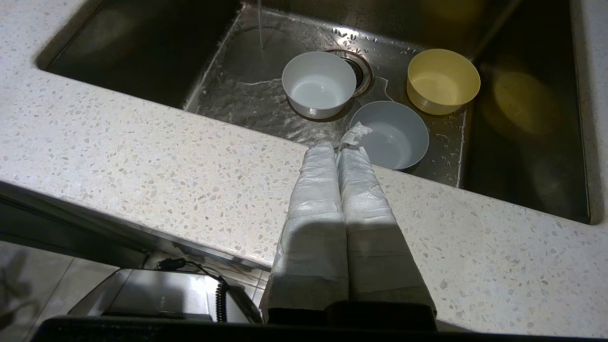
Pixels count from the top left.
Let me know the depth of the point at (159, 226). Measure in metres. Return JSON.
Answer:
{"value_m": 0.216}
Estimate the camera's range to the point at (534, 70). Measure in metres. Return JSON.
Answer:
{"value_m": 0.376}
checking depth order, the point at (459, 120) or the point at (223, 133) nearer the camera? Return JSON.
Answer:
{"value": "point at (223, 133)"}
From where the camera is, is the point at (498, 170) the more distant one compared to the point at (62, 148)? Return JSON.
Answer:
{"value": true}
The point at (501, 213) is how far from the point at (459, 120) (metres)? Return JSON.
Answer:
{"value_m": 0.346}
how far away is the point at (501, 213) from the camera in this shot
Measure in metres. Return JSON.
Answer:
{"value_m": 0.230}
